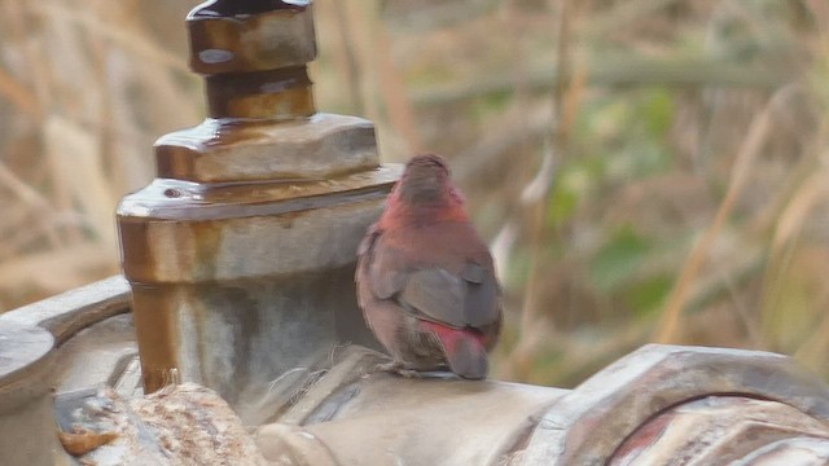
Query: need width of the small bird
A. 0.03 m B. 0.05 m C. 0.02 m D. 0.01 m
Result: B
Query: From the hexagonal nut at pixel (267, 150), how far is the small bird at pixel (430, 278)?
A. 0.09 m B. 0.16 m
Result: A
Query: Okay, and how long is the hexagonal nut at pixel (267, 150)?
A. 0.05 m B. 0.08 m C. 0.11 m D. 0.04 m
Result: B
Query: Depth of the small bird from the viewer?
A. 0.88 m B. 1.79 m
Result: A
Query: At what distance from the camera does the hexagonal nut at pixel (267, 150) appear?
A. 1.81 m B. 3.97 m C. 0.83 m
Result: C
